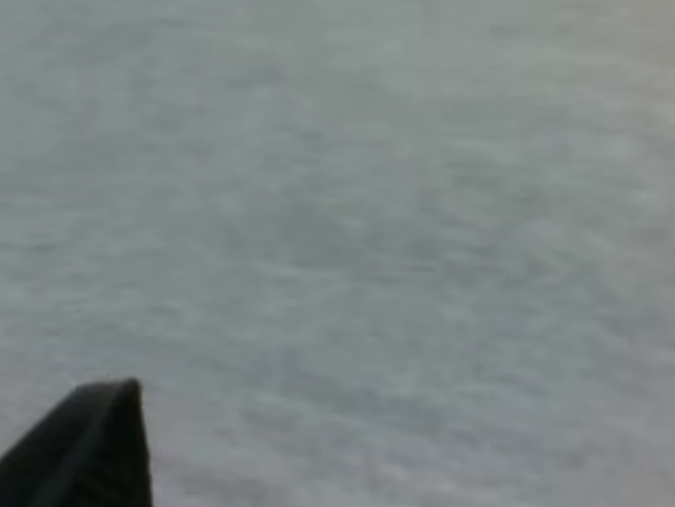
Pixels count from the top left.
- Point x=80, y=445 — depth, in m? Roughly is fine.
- roughly 0.10 m
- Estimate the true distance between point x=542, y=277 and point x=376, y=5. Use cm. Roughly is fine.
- roughly 15 cm
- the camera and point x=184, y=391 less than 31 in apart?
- yes
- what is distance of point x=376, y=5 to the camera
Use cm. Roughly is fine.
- roughly 54 cm
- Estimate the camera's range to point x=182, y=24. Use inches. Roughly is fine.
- roughly 22 in
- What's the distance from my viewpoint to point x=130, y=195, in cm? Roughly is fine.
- roughly 51 cm
